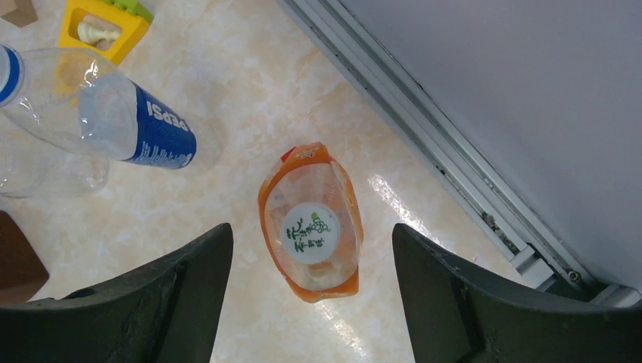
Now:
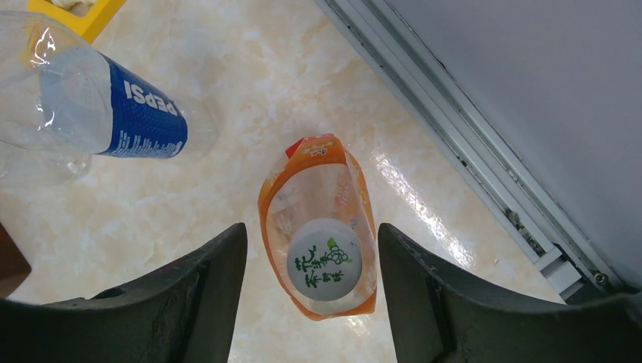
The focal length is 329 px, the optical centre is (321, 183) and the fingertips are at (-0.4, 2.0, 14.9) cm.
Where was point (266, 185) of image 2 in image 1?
[264, 184]
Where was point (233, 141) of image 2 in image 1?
[235, 155]
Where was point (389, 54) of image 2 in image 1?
[372, 78]
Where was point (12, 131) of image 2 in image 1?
[60, 140]
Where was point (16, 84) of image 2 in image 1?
[65, 102]
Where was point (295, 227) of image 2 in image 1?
[287, 211]
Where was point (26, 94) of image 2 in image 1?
[73, 111]
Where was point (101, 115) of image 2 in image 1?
[128, 128]
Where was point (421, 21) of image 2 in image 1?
[399, 49]
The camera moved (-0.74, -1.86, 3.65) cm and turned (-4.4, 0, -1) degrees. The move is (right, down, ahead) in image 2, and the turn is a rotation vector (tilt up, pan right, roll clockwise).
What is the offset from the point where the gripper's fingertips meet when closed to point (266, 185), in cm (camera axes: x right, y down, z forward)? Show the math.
Match in image 1: (264, 184)
Lens distortion: small
With the camera's turn undone = (264, 184) rotated by (4.4, 0, 1) degrees = (264, 158)
Parallax in y = 158 - 185 = -27 px
Pixels from centre = 158 - 183 = -25 px
Depth = (focal length · move down - pixels from centre · move ahead) / parallax = (329 · (-1.86) - (-25) · 3.65) / (-27) = (-611.94 - (-91.25)) / (-27) = -520.69 / (-27) = 19.3 cm
Right of the camera = (x - centre x) · depth / focal length = (266 - 321) · 19.3 / 329 = -3.2 cm
Down from the camera = (y - centre y) · depth / focal length = (185 - 183) · 19.3 / 329 = 0.1 cm
From the fingertips = (right, down, depth) - fingertips = (-3.2, 0.1, 19.3) - (-0.4, 2.0, 14.9) = (-2.8, -1.9, 4.4) cm
Would closing now pinch that exact spot? no
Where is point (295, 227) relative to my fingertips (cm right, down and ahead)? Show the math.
Match in image 1: (287, 211)
Lens distortion: small
With the camera's turn undone = (287, 211) rotated by (4.4, 0, 1) degrees = (287, 185)
Parallax in y = 185 - 227 = -42 px
Pixels from centre = 185 - 183 = 2 px
Depth = (focal length · move down - pixels from centre · move ahead) / parallax = (329 · (-1.86) - 2 · 3.65) / (-42) = (-611.94 - 7.3) / (-42) = -619.24 / (-42) = 14.7 cm
Right of the camera = (x - centre x) · depth / focal length = (295 - 321) · 14.7 / 329 = -1.2 cm
Down from the camera = (y - centre y) · depth / focal length = (227 - 183) · 14.7 / 329 = 2.0 cm
From the fingertips = (right, down, depth) - fingertips = (-1.2, 2.0, 14.7) - (-0.4, 2.0, 14.9) = (-0.8, 0.0, -0.2) cm
Would closing now pinch that exact spot? yes
